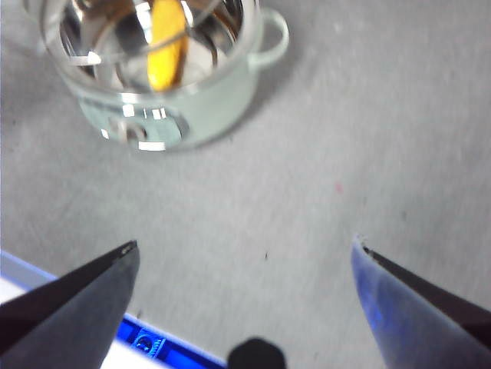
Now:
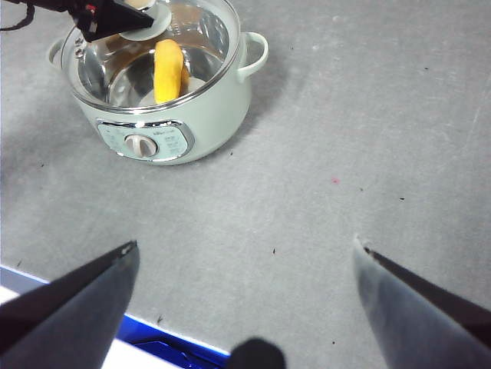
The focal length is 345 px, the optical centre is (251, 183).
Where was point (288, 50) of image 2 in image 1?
[308, 24]
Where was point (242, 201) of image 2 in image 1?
[238, 197]
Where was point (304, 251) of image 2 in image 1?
[297, 261]
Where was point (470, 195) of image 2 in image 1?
[472, 222]
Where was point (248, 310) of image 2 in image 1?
[233, 317]
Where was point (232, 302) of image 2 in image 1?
[217, 306]
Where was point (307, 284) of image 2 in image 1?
[296, 296]
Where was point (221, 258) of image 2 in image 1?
[209, 258]
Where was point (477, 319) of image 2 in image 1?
on the gripper
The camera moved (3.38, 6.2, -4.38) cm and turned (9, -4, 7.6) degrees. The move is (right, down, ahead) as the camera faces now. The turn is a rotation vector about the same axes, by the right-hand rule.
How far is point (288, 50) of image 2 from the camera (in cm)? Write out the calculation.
In image 1: (308, 24)
Lens distortion: small
Without the rotation = (308, 24) rotated by (-9, 4, -7.6) degrees = (312, 77)
Disparity in y = 77 - 50 = 27 px
Pixels from centre = 77 - 183 = -106 px
Depth = (focal length · move down - pixels from centre · move ahead) / disparity = (345 · 6.2 - (-106) · (-4.38)) / 27 = (2139 - 464.28) / 27 = 1674.72 / 27 = 62.0 cm
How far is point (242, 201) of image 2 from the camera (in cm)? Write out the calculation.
In image 1: (238, 197)
Lens distortion: small
Without the rotation = (238, 197) rotated by (-9, 4, -7.6) degrees = (268, 252)
Disparity in y = 252 - 201 = 51 px
Pixels from centre = 252 - 183 = 69 px
Depth = (focal length · move down - pixels from centre · move ahead) / disparity = (345 · 6.2 - 69 · (-4.38)) / 51 = (2139 - (-302.22)) / 51 = 2441.22 / 51 = 47.9 cm
